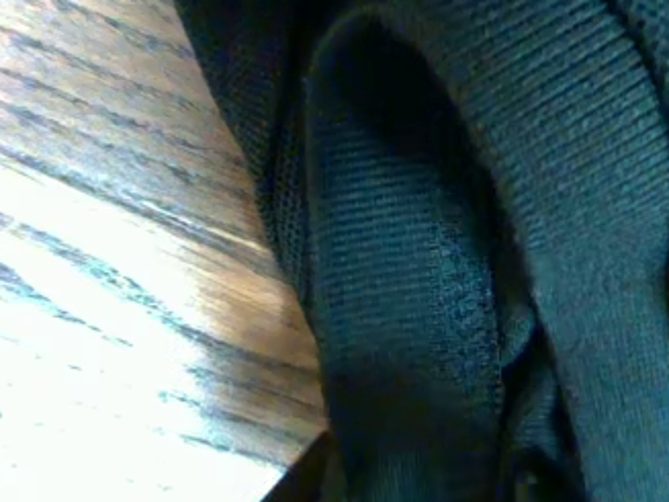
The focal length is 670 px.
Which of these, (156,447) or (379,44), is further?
(156,447)

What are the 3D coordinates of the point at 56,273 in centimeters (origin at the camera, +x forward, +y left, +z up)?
(9.5, 3.6, -0.3)

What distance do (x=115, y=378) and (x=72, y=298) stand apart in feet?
0.042

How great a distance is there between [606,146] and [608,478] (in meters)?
0.046

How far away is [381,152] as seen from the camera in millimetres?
76

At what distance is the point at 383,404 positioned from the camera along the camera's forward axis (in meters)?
0.084

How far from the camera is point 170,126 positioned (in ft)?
0.290

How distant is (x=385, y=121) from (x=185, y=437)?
0.185ft

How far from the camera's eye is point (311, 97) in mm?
76

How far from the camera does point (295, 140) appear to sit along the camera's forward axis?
8.0cm

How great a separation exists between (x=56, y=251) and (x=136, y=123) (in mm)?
20

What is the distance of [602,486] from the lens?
86 mm

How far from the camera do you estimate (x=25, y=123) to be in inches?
3.49

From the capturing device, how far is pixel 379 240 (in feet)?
0.257

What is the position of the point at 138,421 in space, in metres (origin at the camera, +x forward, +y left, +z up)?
(0.101, 0.028, -0.024)

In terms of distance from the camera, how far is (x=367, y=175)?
0.077 m

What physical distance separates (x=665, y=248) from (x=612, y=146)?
1.7cm

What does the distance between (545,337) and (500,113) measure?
2.9cm

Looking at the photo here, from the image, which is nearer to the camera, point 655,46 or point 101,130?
point 655,46

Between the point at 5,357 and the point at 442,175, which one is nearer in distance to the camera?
the point at 442,175

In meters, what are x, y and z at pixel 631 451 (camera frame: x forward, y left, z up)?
(0.086, -0.040, -0.027)
